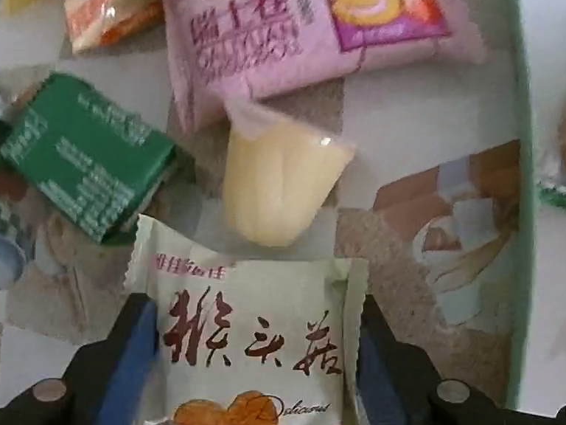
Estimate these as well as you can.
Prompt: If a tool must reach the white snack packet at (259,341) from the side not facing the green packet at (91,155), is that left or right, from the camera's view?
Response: right

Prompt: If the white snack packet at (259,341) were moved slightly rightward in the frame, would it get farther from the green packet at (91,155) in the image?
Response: yes

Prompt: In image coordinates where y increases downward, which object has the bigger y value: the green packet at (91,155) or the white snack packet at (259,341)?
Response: the white snack packet

